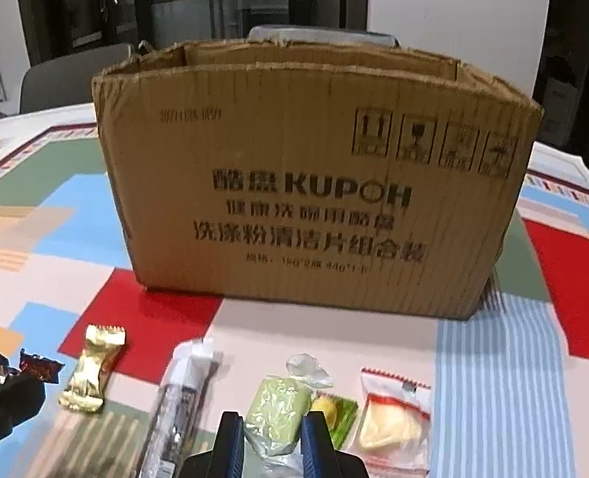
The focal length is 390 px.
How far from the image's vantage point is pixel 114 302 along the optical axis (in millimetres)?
257

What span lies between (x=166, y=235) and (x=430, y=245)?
0.508ft

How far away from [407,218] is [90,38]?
233.5 centimetres

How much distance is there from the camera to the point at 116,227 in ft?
1.094

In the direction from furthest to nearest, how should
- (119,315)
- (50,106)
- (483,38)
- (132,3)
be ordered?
(132,3), (483,38), (50,106), (119,315)

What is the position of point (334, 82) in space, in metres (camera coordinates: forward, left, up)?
(0.167, -0.018, 0.072)

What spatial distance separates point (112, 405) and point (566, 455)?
27.4 cm

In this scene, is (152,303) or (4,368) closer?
(4,368)

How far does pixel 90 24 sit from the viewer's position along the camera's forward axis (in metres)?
1.767

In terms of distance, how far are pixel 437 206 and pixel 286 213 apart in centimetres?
8.0

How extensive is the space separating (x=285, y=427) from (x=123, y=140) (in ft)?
0.550

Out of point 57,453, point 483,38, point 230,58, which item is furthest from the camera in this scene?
point 483,38

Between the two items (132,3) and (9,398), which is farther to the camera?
(132,3)

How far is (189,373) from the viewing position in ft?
0.634

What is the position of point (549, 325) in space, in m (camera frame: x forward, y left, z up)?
(0.243, -0.194, -0.055)

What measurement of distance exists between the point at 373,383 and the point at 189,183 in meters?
0.151

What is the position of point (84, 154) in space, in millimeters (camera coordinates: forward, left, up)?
(491, 291, 133)

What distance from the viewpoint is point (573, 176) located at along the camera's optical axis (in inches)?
19.49

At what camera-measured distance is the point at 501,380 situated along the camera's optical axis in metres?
0.209

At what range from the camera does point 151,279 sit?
0.835 ft

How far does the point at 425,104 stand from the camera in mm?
166

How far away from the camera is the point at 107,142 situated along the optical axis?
19.7 cm

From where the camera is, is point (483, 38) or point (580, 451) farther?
point (483, 38)
